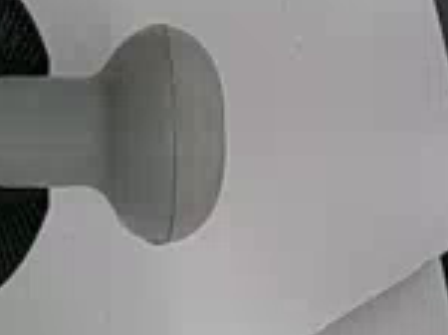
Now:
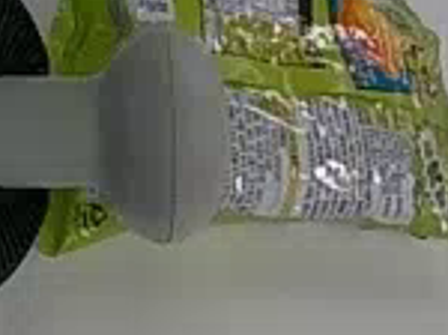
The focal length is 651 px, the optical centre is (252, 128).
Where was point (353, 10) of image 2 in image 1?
out of view
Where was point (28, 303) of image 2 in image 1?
out of view
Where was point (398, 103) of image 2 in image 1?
out of view
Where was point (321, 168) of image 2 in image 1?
out of view
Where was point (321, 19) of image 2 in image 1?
out of view
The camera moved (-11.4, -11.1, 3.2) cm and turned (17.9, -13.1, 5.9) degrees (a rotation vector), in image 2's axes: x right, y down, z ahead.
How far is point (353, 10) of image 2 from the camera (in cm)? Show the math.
In image 1: out of view, so can't triangulate
Estimated depth ≈ 34.2 cm
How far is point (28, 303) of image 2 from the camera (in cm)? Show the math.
In image 1: out of view, so can't triangulate
Estimated depth ≈ 24.5 cm
